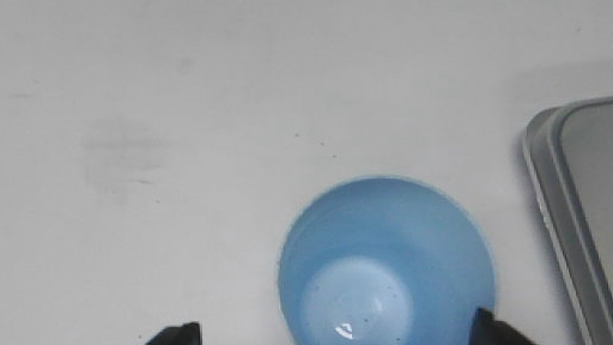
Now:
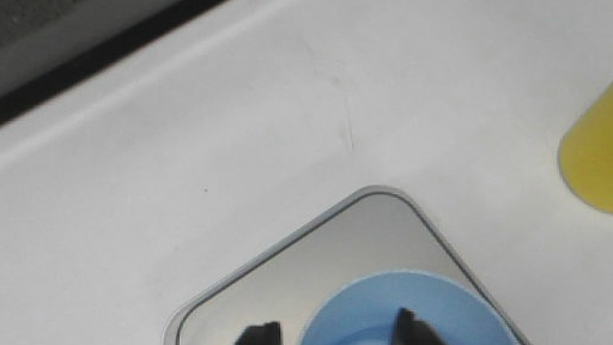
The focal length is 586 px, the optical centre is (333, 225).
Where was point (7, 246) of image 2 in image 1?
[396, 3]
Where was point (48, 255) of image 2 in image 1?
[428, 26]
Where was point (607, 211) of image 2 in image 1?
out of view
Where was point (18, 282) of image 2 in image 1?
[397, 37]
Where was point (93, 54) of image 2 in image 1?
out of view
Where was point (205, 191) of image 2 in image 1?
[580, 29]
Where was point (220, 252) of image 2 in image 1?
[580, 87]
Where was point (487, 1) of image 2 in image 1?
out of view
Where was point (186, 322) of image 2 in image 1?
[574, 117]
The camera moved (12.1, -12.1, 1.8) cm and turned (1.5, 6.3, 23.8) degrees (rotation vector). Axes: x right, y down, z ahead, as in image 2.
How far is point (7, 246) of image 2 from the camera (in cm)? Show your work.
In image 1: (396, 3)
Lens distortion: small
Corrected for the turn = (396, 3) rotated by (-1.5, -6.3, -23.8) degrees = (242, 26)
Shift in x = 242 - 7 = 235 px
Pixels from centre = 242 - 333 = -91 px
Depth = (focal length * move right - pixels from centre * move ahead) / shift = (586 * 12.1 - (-91) * 1.8) / 235 = (7090.6 - (-163.8)) / 235 = 7254.4 / 235 = 30.9 cm
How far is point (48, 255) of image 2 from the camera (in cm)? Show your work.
In image 1: (428, 26)
Lens distortion: small
Corrected for the turn = (428, 26) rotated by (-1.5, -6.3, -23.8) degrees = (280, 35)
Shift in x = 280 - 48 = 232 px
Pixels from centre = 280 - 333 = -53 px
Depth = (focal length * move right - pixels from centre * move ahead) / shift = (586 * 12.1 - (-53) * 1.8) / 232 = (7090.6 - (-95.4)) / 232 = 7186 / 232 = 31.0 cm
